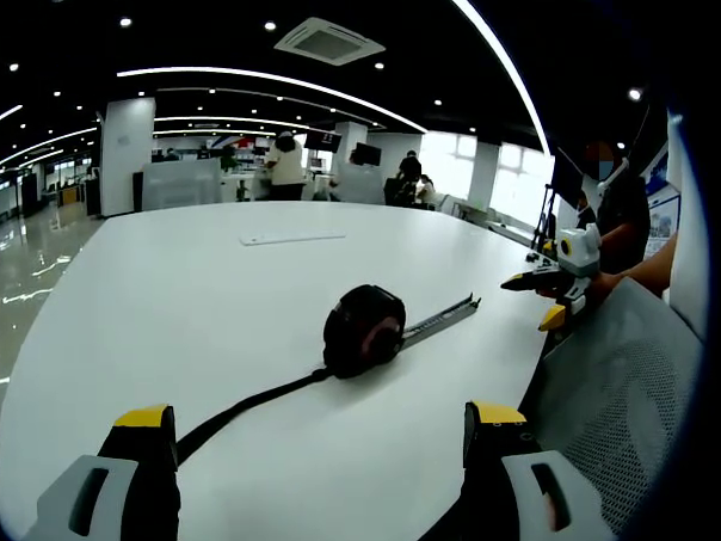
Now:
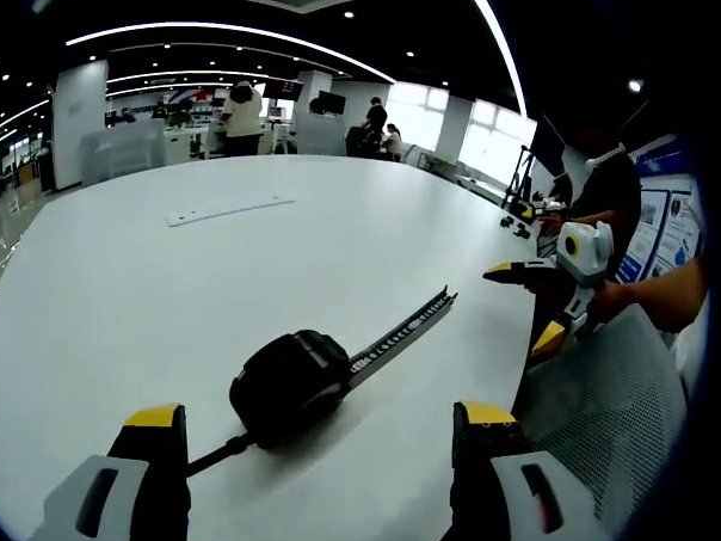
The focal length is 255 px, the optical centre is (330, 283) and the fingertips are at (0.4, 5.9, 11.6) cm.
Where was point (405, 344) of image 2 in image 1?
[440, 328]
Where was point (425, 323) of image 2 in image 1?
[455, 316]
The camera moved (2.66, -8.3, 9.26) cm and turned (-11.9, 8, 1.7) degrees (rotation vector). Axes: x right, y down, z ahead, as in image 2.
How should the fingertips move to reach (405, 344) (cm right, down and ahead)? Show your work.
In image 1: (440, 328)
Lens distortion: small
Corrected for the turn = (440, 328) rotated by (11.9, -8, -1.7) degrees = (399, 271)
Disparity in y = 271 - 344 = -73 px
Pixels from centre = 271 - 283 = -12 px
Depth = (focal length * move down - pixels from centre * move ahead) / disparity = (255 * (-8.3) - (-12) * 9.26) / (-73) = (-2116.5 - (-111.12)) / (-73) = -2005.38 / (-73) = 27.5 cm
Right of the camera: about 8.4 cm
Down from the camera: about 6.9 cm
Offset = (right, down, depth) - fingertips = (8.4, 6.9, 27.5) - (0.4, 5.9, 11.6) = (8.0, 1.0, 15.9) cm
Is that point where the fingertips would close? no
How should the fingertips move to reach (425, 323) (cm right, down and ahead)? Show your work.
In image 1: (455, 316)
Lens distortion: small
Corrected for the turn = (455, 316) rotated by (11.9, -8, -1.7) degrees = (413, 259)
Disparity in y = 259 - 323 = -64 px
Pixels from centre = 259 - 283 = -24 px
Depth = (focal length * move down - pixels from centre * move ahead) / disparity = (255 * (-8.3) - (-24) * 9.26) / (-64) = (-2116.5 - (-222.24)) / (-64) = -1894.26 / (-64) = 29.6 cm
Right of the camera: about 11.7 cm
Down from the camera: about 4.8 cm
Offset = (right, down, depth) - fingertips = (11.7, 4.8, 29.6) - (0.4, 5.9, 11.6) = (11.3, -1.1, 18.0) cm
Is that point where the fingertips would close? no
